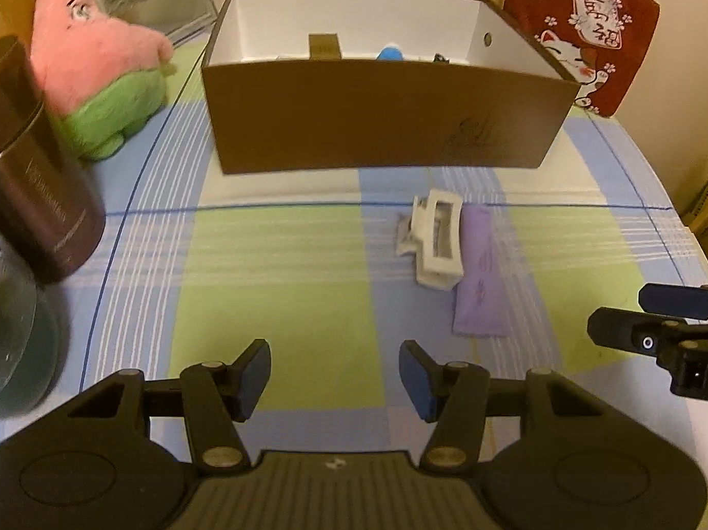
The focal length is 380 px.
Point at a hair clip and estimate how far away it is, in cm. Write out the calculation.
Location: (436, 242)
Opposite edges: (396, 239), (460, 239)
Size in the image = 460 - 396 = 64 px
Physical size: about 5.2 cm
Depth = focal length * physical size / size in the image = 380 * 5.2 / 64 = 30.9 cm
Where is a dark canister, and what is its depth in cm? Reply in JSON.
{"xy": [18, 155], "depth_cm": 18.1}
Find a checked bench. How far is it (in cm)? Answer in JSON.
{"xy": [295, 278], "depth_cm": 28.9}
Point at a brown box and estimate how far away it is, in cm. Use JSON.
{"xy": [382, 119], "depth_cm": 30.8}
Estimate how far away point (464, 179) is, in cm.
35.8
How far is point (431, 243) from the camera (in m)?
0.28
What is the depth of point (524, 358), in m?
0.26
